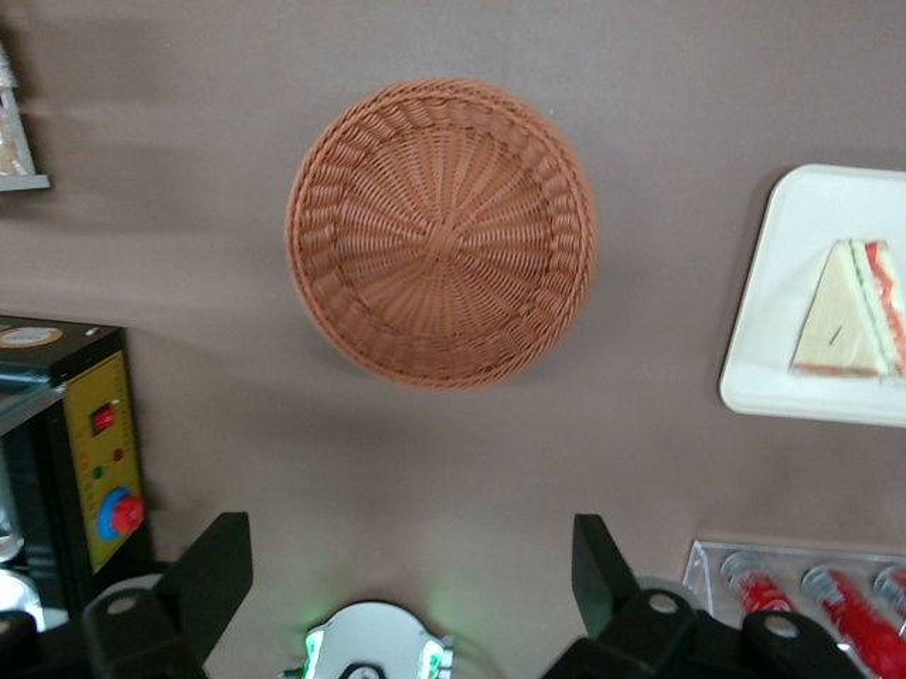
Input: Please find the distance between the basket at pixel (442, 225) and the gripper's fingertips. Give it in centimeters. Return JSON.
Output: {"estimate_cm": 42.4}
